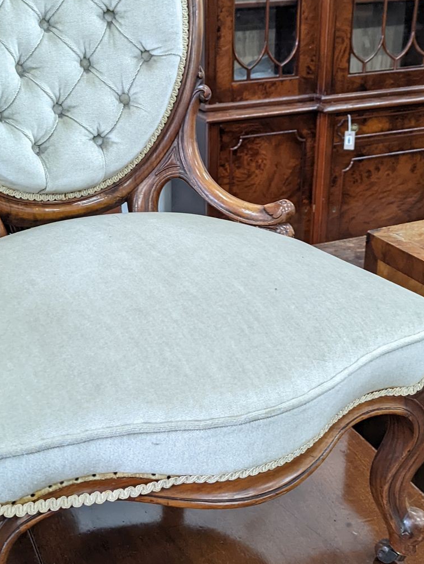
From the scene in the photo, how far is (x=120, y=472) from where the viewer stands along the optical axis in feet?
2.17

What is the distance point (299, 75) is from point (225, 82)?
0.26m

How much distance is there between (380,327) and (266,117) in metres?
1.57

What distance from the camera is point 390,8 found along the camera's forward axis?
94.7 inches

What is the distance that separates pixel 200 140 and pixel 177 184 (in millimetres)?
244

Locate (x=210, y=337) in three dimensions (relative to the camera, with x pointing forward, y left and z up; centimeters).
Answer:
(70, 0, -5)

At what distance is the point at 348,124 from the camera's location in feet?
7.75

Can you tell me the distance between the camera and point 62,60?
1005 mm

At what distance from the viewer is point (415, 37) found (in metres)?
2.47

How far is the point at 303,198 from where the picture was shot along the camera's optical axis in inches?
95.9

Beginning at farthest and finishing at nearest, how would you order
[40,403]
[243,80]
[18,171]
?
[243,80]
[18,171]
[40,403]

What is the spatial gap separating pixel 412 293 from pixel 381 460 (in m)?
0.20

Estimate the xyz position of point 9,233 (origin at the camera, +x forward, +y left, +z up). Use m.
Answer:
(1.03, 0.28, 0.07)

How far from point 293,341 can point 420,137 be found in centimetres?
200

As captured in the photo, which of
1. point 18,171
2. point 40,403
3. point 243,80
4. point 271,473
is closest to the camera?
point 40,403

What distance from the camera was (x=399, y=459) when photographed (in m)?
0.86

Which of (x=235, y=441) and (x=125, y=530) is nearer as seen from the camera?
(x=235, y=441)

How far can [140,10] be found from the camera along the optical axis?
1037 millimetres

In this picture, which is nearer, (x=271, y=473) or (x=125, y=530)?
(x=271, y=473)

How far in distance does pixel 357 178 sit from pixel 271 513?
5.38 feet

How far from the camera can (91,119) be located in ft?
3.40

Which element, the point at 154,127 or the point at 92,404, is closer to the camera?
the point at 92,404

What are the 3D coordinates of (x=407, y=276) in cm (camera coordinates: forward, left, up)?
(104, -26, 1)
